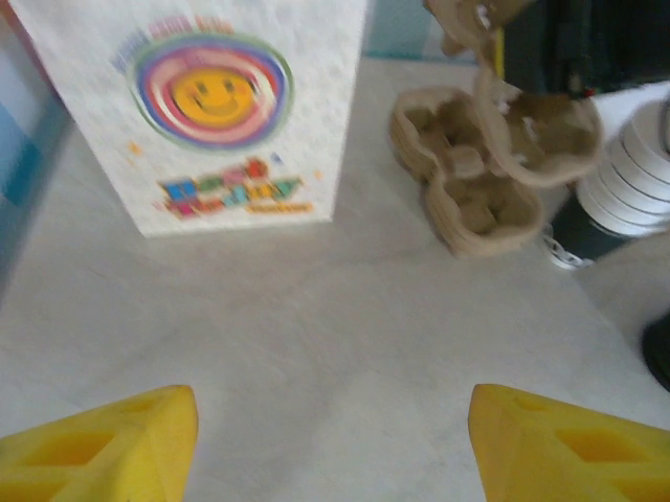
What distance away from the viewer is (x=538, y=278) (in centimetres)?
46.2

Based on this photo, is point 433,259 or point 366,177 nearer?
point 433,259

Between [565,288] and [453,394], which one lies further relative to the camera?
[565,288]

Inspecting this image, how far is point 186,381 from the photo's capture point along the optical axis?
14.99 inches

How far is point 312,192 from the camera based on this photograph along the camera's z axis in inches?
16.60

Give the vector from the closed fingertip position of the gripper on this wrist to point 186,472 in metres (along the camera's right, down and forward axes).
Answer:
(-0.031, 0.012, -0.006)

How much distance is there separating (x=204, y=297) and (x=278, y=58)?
9.75 inches

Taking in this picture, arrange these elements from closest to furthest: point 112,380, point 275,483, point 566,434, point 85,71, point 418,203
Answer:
1. point 566,434
2. point 85,71
3. point 275,483
4. point 112,380
5. point 418,203

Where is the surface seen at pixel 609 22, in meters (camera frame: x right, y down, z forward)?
(0.156, -0.128, 0.226)

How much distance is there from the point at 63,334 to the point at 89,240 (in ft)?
0.345

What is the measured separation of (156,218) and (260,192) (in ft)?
0.367

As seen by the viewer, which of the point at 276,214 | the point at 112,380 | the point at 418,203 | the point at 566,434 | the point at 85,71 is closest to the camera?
the point at 566,434

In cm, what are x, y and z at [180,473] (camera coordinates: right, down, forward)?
(-3.1, 4.6, 8.5)

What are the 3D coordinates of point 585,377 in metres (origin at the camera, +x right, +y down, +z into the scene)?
(0.259, 0.126, 0.411)

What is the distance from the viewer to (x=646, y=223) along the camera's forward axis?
0.366 m

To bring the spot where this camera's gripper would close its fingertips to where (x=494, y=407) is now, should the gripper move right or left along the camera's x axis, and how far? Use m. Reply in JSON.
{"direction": "right", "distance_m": 0.031}

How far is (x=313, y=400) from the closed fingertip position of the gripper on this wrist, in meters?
0.307

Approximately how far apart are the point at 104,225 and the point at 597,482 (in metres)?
0.493

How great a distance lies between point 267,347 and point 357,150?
0.278m

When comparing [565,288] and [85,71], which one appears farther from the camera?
[565,288]

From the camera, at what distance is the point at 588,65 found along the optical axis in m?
0.227

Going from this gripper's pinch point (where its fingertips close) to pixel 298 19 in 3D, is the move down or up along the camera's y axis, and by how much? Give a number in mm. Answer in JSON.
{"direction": "up", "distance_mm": 180}

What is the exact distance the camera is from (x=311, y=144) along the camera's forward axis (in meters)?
0.359

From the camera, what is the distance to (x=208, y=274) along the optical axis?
1.422ft

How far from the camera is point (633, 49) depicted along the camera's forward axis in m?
0.223

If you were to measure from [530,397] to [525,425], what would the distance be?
14 mm

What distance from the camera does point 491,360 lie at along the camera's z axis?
16.22 inches
